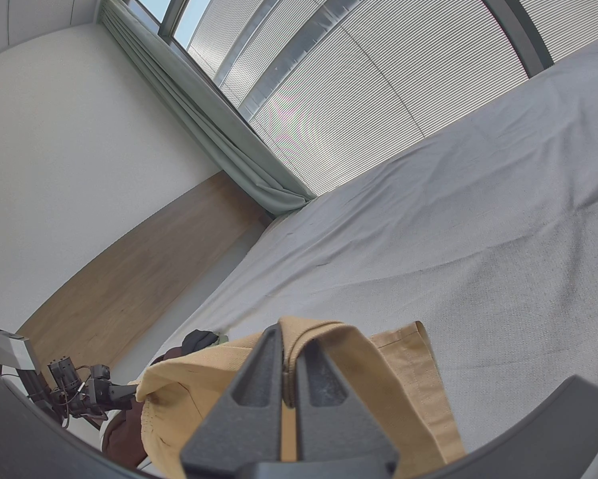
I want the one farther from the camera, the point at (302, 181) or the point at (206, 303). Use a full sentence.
Of the point at (302, 181) and the point at (206, 303), the more remote from the camera is the point at (302, 181).
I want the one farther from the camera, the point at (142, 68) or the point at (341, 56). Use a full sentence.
Of the point at (142, 68) and the point at (341, 56), the more remote from the camera is the point at (142, 68).
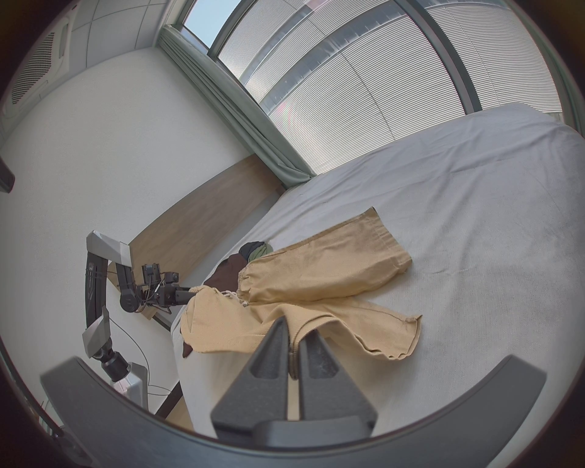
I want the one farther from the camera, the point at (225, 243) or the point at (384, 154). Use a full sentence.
Of the point at (225, 243) and the point at (384, 154), the more remote from the camera is the point at (225, 243).
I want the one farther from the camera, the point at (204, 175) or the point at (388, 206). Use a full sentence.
Of the point at (204, 175) and the point at (388, 206), the more remote from the camera is the point at (204, 175).
